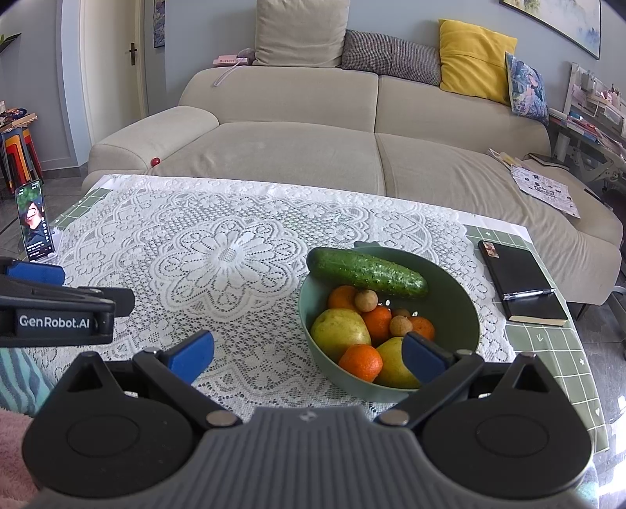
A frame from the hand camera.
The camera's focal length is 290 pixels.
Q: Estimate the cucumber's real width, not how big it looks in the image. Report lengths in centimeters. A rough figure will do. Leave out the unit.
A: 4
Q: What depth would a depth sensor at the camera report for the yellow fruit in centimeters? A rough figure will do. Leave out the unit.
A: 27
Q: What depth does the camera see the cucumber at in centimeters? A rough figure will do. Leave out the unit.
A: 32
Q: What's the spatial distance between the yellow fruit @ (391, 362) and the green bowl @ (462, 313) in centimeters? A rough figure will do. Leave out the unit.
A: 11
